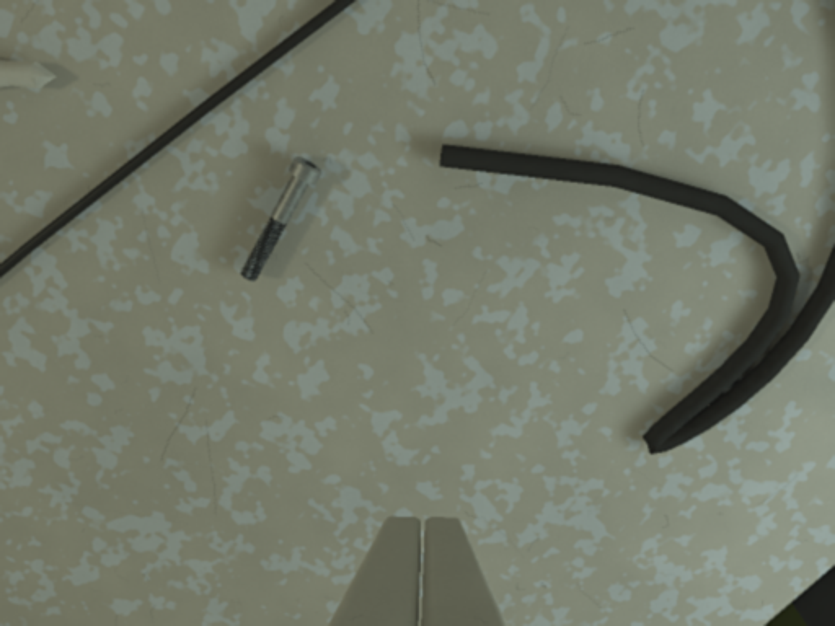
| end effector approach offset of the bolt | 10 centimetres |
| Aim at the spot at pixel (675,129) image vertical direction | Up |
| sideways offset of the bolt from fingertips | 5 centimetres to the left |
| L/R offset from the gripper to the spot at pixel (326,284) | 3 centimetres to the left |
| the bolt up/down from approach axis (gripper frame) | 4 centimetres up |
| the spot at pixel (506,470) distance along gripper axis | 11 centimetres |
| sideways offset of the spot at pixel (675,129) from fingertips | 7 centimetres to the right |
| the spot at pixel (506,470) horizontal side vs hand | Right |
